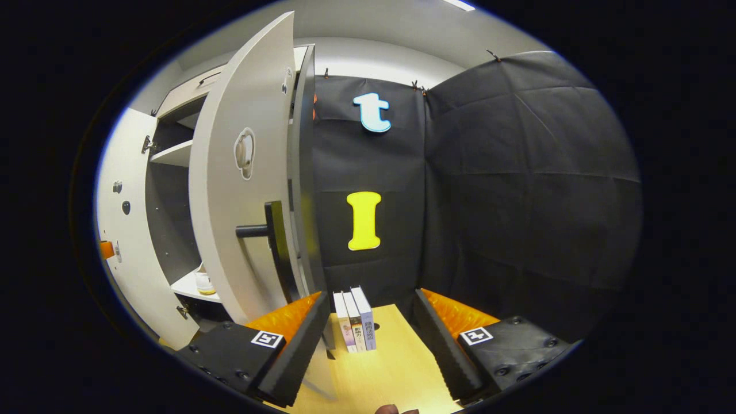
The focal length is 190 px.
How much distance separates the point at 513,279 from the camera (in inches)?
19.45

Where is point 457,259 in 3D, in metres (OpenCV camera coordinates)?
(0.426, 0.263, 0.790)

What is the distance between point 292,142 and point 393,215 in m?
0.732

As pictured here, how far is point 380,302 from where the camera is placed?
3.330 feet

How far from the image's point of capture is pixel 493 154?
1.884 feet

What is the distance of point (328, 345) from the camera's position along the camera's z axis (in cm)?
40.6

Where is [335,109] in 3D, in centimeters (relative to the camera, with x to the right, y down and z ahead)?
(-17.5, -60.6, 82.1)

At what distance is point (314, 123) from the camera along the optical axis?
799 mm

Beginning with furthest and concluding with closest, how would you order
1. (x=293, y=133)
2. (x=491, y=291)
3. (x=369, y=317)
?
1. (x=491, y=291)
2. (x=369, y=317)
3. (x=293, y=133)

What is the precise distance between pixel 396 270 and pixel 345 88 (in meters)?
1.233

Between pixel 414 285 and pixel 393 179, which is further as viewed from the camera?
pixel 414 285

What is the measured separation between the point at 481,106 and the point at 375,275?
1.107 meters

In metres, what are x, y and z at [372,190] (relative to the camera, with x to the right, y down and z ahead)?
(0.017, -0.119, 0.924)

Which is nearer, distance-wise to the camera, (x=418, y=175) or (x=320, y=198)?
(x=320, y=198)

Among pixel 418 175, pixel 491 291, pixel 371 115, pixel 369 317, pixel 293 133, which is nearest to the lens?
pixel 293 133

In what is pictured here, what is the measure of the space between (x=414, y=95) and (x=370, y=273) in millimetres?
1274

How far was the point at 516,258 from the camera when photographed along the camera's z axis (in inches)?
19.45

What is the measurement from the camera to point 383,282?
1.003 m

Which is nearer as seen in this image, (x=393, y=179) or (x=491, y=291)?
(x=491, y=291)

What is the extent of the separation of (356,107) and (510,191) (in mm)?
867

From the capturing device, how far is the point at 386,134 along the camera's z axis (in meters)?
0.913

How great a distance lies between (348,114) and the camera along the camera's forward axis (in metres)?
0.845

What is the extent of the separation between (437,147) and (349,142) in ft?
1.529
